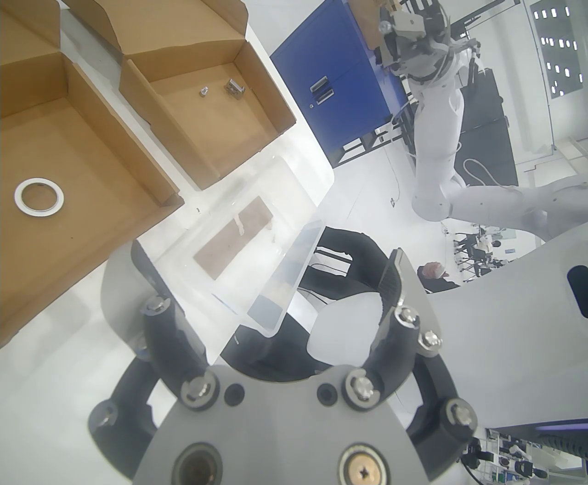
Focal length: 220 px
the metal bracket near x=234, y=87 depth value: 0.493 m
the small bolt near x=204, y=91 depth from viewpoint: 0.448 m
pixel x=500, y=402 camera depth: 0.248 m
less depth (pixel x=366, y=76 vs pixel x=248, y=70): Pixel x=248, y=70
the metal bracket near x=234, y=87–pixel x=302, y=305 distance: 0.851 m
